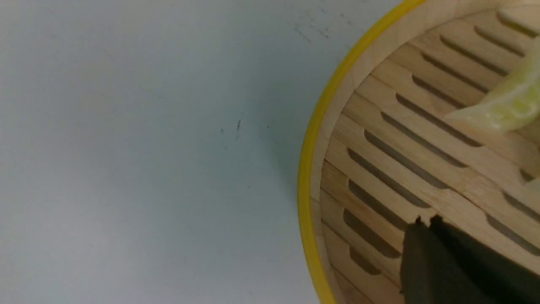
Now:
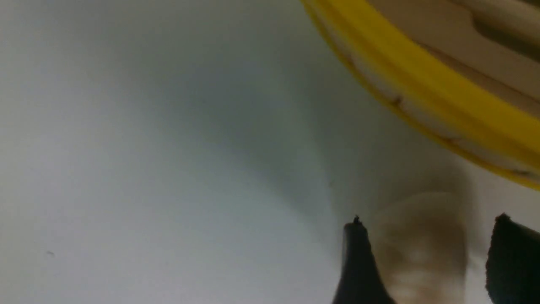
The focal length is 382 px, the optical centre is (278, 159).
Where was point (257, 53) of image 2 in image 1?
[286, 268]
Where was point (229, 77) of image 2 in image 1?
[267, 279]
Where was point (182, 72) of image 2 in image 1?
[239, 269]
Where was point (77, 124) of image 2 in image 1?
[169, 286]
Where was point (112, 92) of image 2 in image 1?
[195, 271]
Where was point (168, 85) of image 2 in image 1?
[229, 275]
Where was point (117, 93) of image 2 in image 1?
[198, 273]
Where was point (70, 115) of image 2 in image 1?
[166, 279]
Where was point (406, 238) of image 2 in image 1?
out of view
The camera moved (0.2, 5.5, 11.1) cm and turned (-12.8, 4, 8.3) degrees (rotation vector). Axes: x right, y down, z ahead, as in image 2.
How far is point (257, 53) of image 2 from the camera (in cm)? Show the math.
Match in image 1: (286, 268)
Lens distortion: small
Corrected for the turn = (286, 268) rotated by (12.8, -4, -8.3) degrees = (269, 180)
Disparity in y = 180 − 53 = 127 px
Pixels from centre = 180 − 159 = 21 px
Depth = (focal length × move down − pixels from centre × move ahead) / disparity = (382 × 5.5 − 21 × 11.1) / 127 = (2101 − 233.1) / 127 = 1867.9 / 127 = 14.7 cm
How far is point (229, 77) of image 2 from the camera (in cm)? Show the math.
Match in image 1: (267, 279)
Lens distortion: small
Corrected for the turn = (267, 279) rotated by (12.8, -4, -8.3) degrees = (252, 193)
Disparity in y = 193 − 77 = 116 px
Pixels from centre = 193 − 159 = 34 px
Depth = (focal length × move down − pixels from centre × move ahead) / disparity = (382 × 5.5 − 34 × 11.1) / 116 = (2101 − 377.4) / 116 = 1723.6 / 116 = 14.9 cm
